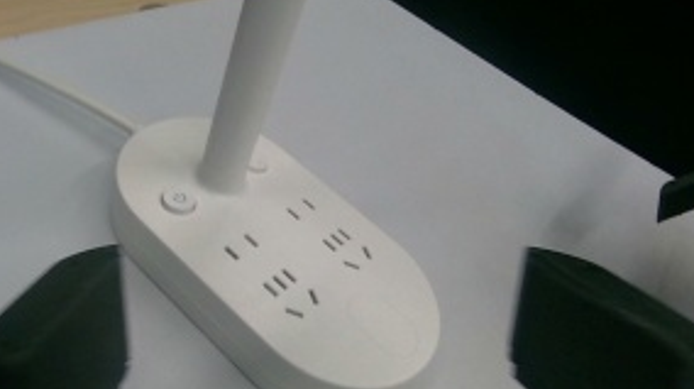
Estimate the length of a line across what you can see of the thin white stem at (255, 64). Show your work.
Actual size ~ 2.0 cm
Opposite edges: (230, 56), (278, 73)
Apparent size = sqrt((278 - 230)**2 + (73 - 56)**2) = 51 px
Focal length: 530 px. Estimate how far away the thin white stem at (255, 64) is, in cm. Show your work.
Distance = focal length * actual size / apparent size = 530 * 2.0 / 51 = 20.8 cm
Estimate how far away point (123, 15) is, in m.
0.395
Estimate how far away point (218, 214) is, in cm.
24.7
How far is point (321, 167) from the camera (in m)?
0.346
